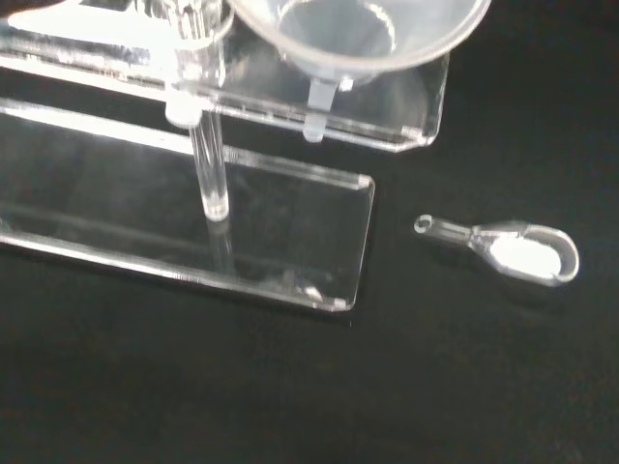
I'm trying to tell which is farther from the camera, the surface at x=527, y=81 or the surface at x=108, y=156.
Answer: surface at x=527, y=81
In this picture, how far from the camera is the surface at x=116, y=121, in inches?
Answer: 16.0
How far back from the lens is the surface at x=103, y=361, in inches?
Answer: 13.5
What's the distance to the surface at x=38, y=22 from the camera position, in inches?
Answer: 8.3
From the camera, how far is the surface at x=321, y=322, in inches?
Answer: 14.3
From the camera, how far is the surface at x=598, y=124, in inches?
Answer: 17.5
I'd like to know the distance between the surface at x=321, y=322 and the surface at x=38, y=22. Answer in inches.
Answer: 8.8
